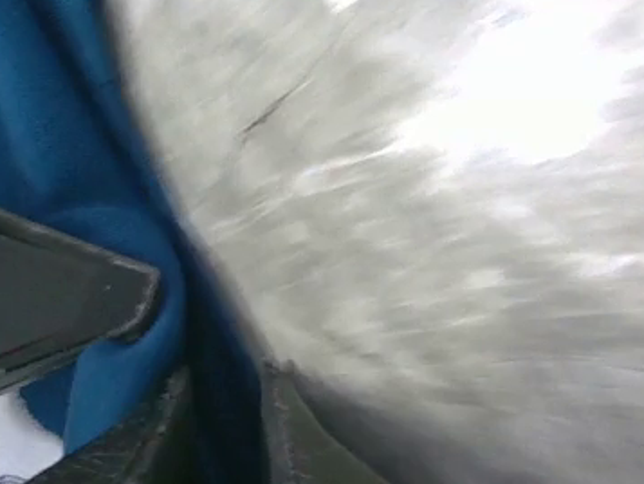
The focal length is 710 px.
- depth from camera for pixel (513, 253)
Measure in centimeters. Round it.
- 11 centimeters.
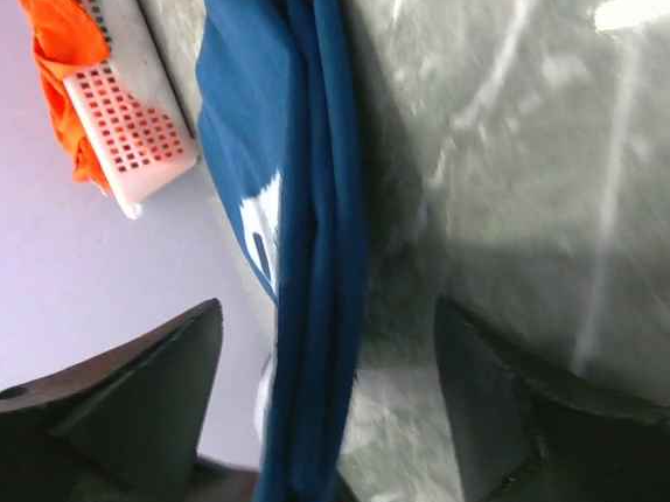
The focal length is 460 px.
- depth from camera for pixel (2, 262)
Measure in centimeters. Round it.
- 70 centimeters.
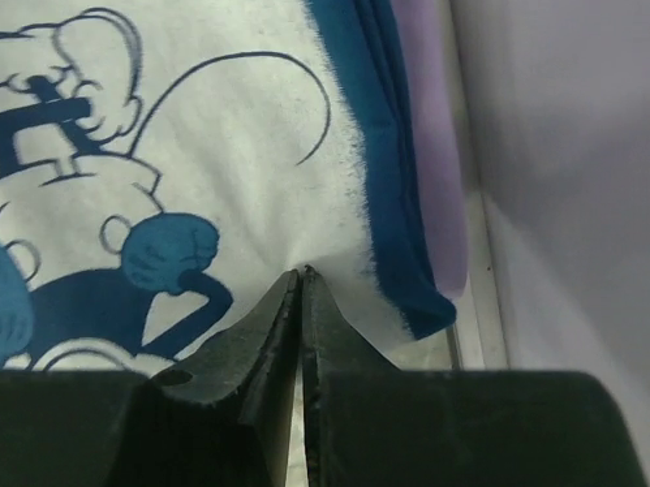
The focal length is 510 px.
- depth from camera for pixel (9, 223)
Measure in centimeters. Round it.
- 13 centimeters.
